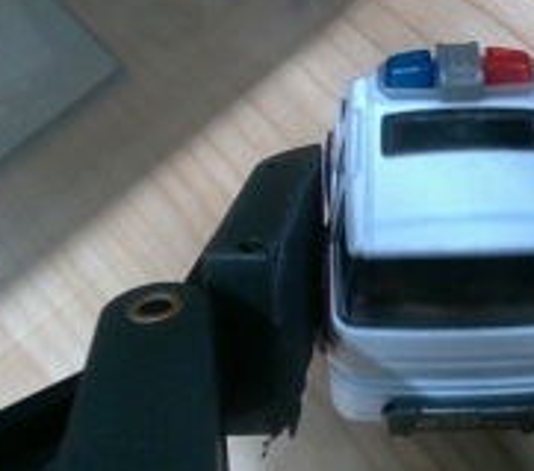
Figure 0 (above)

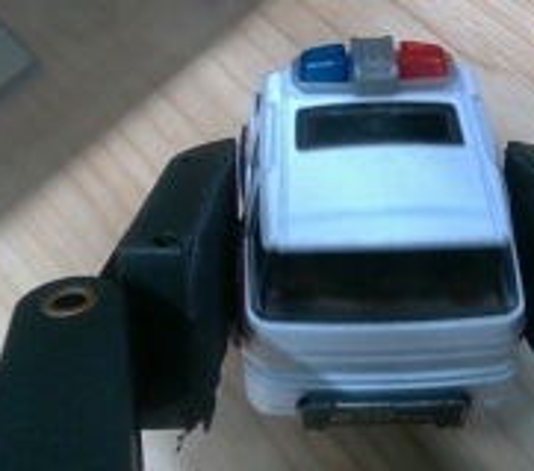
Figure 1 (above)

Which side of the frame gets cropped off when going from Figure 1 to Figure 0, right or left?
Right.
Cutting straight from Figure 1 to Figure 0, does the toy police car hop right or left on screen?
Right.
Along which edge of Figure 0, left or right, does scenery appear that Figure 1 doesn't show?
Left.
